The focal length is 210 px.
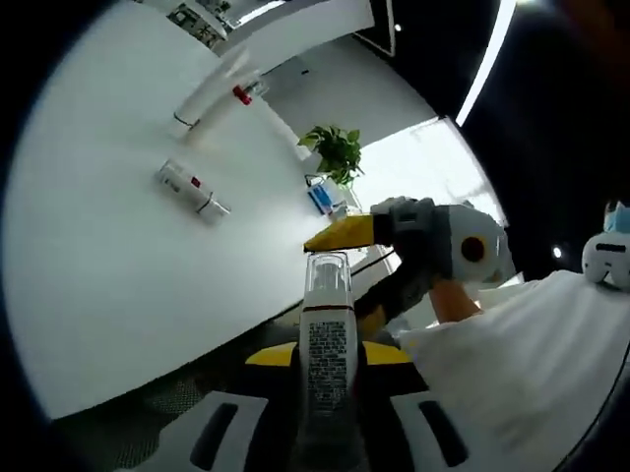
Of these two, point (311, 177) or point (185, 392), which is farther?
point (311, 177)

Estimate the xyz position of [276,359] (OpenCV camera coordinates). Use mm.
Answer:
(-23, 52, 85)

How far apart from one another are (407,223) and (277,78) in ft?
11.914

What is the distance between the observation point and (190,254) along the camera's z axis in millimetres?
204

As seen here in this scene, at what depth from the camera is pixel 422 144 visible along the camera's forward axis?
2.252 m

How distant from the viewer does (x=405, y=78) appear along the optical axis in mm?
2131

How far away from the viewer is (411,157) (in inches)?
90.86

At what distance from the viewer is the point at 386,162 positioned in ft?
7.843

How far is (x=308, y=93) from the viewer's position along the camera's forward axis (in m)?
2.415

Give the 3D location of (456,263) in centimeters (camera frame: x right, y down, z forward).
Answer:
(12.0, 1.4, 16.1)

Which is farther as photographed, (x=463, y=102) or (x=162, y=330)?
(x=463, y=102)

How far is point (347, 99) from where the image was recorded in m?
2.343

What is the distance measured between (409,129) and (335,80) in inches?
52.14

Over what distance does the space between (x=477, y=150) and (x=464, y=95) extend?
0.804 metres

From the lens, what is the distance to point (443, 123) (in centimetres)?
214.4

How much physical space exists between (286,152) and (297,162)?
127mm

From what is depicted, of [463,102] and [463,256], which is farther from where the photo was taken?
[463,102]
